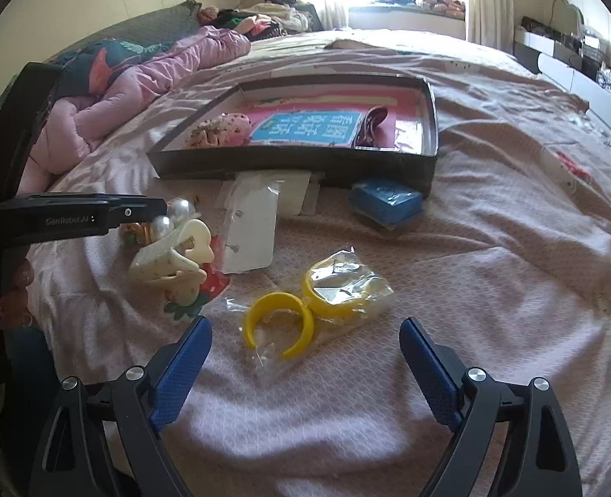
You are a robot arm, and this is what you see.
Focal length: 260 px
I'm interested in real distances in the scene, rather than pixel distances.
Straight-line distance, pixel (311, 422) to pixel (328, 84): 15.6 in.
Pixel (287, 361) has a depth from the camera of 4.7 in.
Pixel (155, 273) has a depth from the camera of 5.5 in.
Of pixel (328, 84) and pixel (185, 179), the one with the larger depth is pixel (328, 84).
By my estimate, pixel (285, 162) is 7.7 in from the camera.
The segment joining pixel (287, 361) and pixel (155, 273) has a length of 3.7 in.
